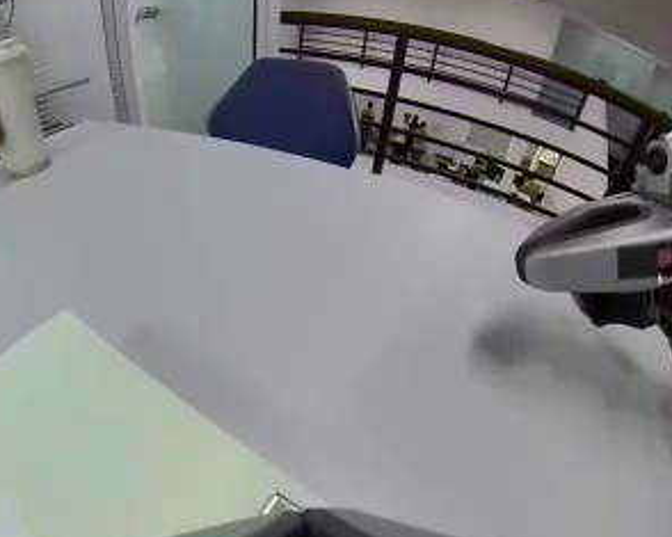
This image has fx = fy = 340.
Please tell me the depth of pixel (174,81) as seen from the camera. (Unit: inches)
54 inches.
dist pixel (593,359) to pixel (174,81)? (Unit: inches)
67 inches.
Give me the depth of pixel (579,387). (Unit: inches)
9 inches.
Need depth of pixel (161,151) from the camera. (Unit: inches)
18 inches.
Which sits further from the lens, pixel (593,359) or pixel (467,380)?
Pixel (593,359).
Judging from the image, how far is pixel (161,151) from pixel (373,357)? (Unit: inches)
17 inches.
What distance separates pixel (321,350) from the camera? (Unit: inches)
9 inches.
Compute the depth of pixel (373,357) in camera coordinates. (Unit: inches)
9 inches.
